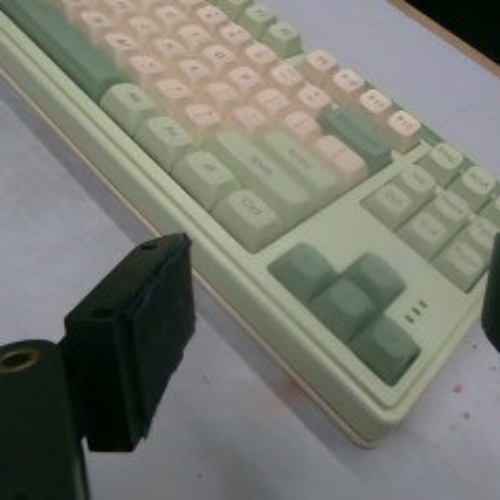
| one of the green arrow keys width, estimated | 1.7 cm. |
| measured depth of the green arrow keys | 15.2 cm. |
